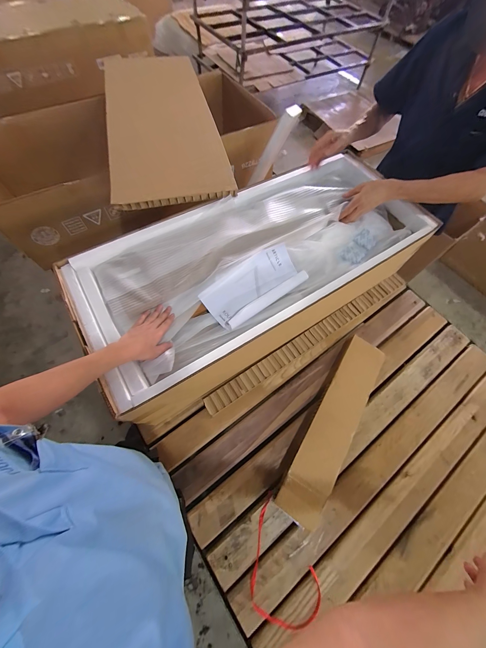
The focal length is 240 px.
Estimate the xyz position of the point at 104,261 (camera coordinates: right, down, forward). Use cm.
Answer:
(-41.1, -18.5, 71.7)

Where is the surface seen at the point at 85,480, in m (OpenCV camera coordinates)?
(-0.198, 0.198, 0.306)

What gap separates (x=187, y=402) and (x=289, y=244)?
1.902ft

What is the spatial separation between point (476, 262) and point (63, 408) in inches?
125.70

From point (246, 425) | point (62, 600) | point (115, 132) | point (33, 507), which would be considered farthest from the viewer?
point (115, 132)

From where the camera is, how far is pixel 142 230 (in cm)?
74.2

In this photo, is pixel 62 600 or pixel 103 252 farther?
pixel 103 252

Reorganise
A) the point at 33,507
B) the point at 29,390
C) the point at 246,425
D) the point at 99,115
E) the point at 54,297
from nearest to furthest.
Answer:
1. the point at 33,507
2. the point at 29,390
3. the point at 246,425
4. the point at 99,115
5. the point at 54,297

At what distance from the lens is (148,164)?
1444 millimetres

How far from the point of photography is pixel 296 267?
751mm

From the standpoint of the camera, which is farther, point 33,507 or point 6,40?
point 6,40

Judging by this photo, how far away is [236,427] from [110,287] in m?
0.57

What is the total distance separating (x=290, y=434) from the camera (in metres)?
0.77

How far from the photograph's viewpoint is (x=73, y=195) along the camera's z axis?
2.772 feet

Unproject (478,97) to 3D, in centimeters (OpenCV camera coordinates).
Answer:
(65.6, -63.1, 67.6)

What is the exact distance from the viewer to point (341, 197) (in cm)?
87.3

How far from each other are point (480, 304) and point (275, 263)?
223.6 cm

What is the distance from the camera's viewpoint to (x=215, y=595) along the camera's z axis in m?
1.13

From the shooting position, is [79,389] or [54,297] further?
[54,297]

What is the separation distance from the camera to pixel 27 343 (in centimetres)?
170.3

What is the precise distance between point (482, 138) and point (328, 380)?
2.765ft

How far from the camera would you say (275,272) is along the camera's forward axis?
749mm

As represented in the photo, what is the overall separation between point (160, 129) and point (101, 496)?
1.69 m
